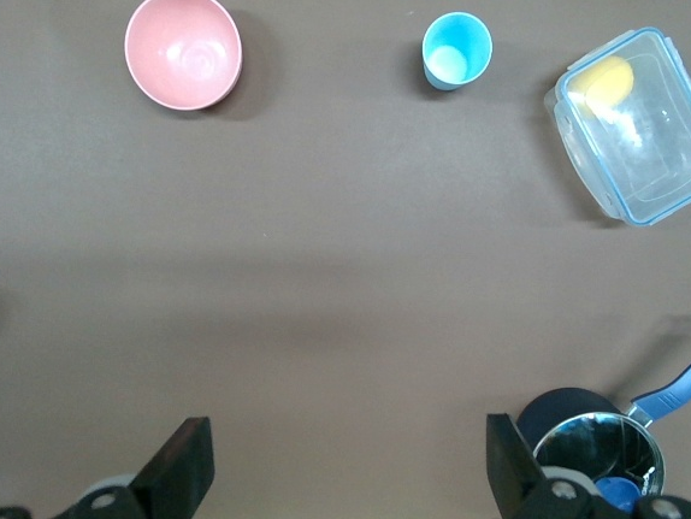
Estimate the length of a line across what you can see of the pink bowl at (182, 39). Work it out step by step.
Physical size ~ 13.1 cm
Opposite edges: (125, 49), (241, 49)
Size in the image = 241 - 125 = 116 px
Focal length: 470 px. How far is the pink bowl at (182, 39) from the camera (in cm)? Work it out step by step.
Depth = focal length * physical size / size in the image = 470 * 13.1 / 116 = 53.1 cm
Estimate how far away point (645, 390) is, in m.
0.641
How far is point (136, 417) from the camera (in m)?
0.643
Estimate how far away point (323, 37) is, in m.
0.581
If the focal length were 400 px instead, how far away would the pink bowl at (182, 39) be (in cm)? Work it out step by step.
Depth = focal length * physical size / size in the image = 400 * 13.1 / 116 = 45.2 cm
